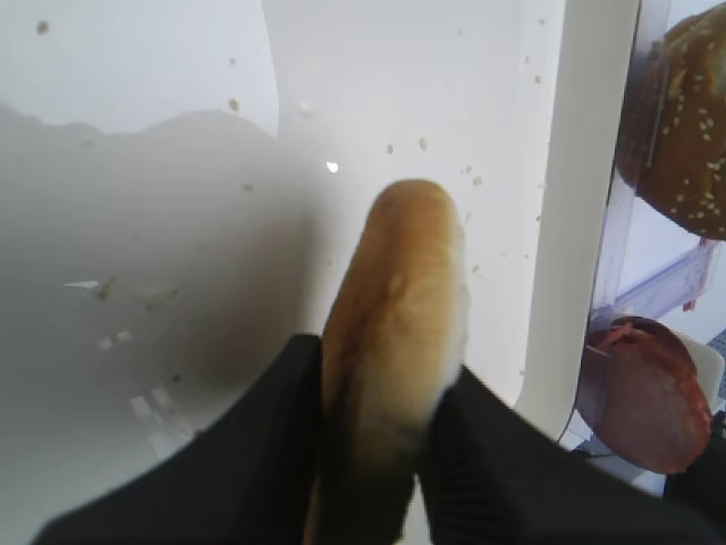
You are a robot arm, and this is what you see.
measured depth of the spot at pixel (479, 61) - 19.0 cm
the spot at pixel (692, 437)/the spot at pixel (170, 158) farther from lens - the spot at pixel (692, 437)
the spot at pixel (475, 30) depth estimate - 18.5 cm
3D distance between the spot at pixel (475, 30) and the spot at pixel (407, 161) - 4.9 cm
